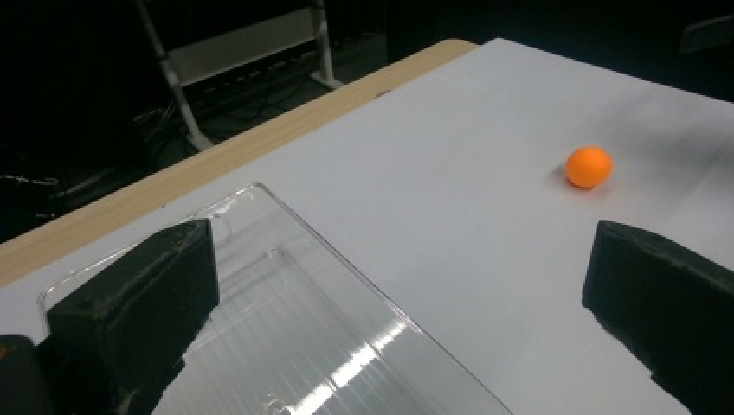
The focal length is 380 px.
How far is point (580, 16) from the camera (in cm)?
77.9
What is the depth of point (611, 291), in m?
0.075
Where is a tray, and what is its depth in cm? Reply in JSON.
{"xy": [329, 344], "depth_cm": 27.8}
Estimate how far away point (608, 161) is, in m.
0.359
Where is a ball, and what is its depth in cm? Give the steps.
Location: (589, 166)
Opposite edges: (588, 146), (588, 189)
Apparent size = 189 - 146 = 43 px
Actual size ≈ 4.2 cm
Distance = focal length * actual size / apparent size = 380 * 4.2 / 43 = 37.1 cm
